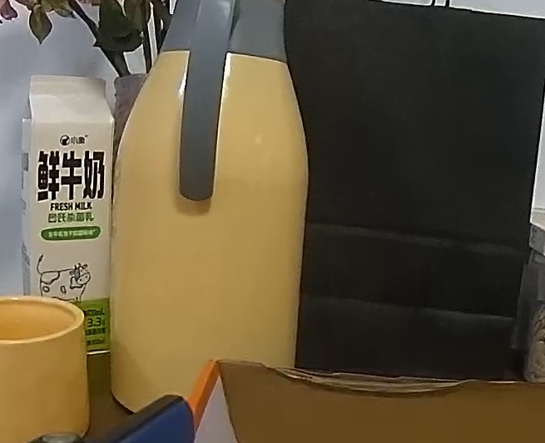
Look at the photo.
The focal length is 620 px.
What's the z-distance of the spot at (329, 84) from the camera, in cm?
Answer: That's 52.0 cm.
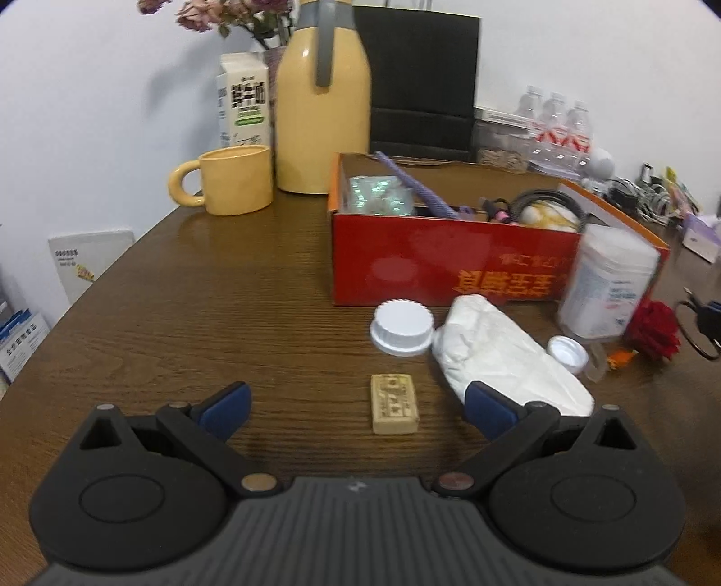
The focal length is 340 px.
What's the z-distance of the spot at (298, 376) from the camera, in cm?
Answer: That's 18.7 cm.
